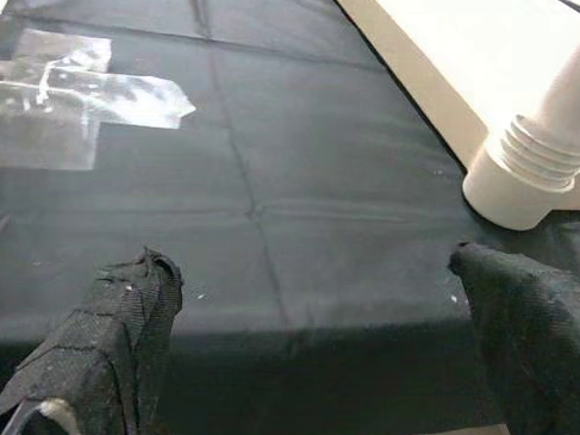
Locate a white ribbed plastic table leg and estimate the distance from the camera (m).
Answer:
(569,141), 0.269 m

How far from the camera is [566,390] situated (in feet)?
0.222

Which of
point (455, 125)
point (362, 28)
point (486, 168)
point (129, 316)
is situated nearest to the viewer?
point (129, 316)

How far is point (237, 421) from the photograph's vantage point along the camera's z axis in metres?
0.231

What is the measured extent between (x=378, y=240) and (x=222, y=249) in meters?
0.090

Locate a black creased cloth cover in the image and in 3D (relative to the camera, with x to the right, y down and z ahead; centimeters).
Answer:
(295, 166), at (0.4, -3.2, 30.3)

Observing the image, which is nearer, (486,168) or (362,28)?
(486,168)

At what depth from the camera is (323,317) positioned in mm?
225

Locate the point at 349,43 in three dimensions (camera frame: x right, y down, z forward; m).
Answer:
(0.058, -0.168, 0.471)

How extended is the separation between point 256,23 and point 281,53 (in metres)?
0.055

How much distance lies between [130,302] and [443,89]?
356mm

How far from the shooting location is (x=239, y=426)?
234 millimetres

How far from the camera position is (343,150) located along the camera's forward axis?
331 millimetres

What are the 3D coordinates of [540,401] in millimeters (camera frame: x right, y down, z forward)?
(38, 28, 73)

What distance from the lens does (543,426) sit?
0.072 m

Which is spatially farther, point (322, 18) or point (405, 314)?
point (322, 18)

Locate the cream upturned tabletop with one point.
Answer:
(438,22)

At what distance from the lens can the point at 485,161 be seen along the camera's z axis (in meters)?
0.303

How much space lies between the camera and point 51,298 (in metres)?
0.192

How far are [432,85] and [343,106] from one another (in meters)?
0.080
